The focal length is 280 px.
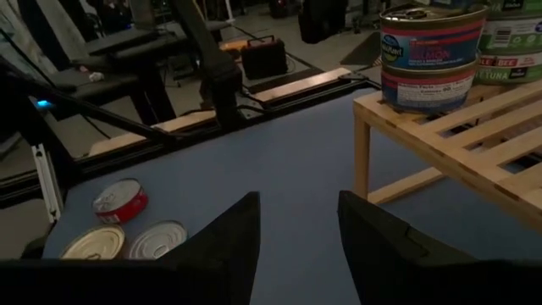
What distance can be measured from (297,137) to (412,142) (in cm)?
34.6

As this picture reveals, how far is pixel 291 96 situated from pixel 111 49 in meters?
0.785

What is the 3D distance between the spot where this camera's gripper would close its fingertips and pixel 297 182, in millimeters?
361

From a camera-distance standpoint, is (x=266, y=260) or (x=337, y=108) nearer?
(x=266, y=260)

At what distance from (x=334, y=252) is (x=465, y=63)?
248mm

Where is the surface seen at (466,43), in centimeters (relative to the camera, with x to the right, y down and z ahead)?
(15.7, -9.0, 22.3)

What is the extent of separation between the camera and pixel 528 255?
303 mm

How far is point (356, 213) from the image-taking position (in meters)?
0.084

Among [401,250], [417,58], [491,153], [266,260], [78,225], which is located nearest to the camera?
[401,250]

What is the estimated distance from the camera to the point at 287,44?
4318mm

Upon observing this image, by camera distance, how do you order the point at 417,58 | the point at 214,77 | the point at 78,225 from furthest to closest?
the point at 214,77 > the point at 78,225 > the point at 417,58

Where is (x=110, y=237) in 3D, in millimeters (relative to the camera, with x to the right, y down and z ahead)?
(-224, 115, 377)

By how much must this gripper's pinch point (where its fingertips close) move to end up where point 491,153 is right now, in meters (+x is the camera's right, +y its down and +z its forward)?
(0.150, -0.019, 0.093)

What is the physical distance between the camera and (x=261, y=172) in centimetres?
50.7

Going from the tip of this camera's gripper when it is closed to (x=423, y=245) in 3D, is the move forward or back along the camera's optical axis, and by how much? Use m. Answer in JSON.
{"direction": "back", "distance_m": 0.046}

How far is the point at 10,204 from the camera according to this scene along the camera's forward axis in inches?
21.93

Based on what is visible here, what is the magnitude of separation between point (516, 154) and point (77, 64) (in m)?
1.599

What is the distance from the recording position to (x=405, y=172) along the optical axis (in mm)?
442

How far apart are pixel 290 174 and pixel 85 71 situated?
3.857 ft

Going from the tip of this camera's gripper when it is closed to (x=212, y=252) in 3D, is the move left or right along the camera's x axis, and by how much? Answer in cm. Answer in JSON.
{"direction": "left", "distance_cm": 2.4}

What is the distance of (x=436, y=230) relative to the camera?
348 mm

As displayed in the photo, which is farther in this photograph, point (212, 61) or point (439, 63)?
point (212, 61)

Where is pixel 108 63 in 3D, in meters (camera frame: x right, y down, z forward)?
(-0.661, -0.361, 1.098)

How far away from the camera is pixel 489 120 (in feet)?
0.771

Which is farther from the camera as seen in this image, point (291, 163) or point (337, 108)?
point (337, 108)

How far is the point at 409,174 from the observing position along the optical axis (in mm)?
437

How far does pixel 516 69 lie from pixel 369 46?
3.764m
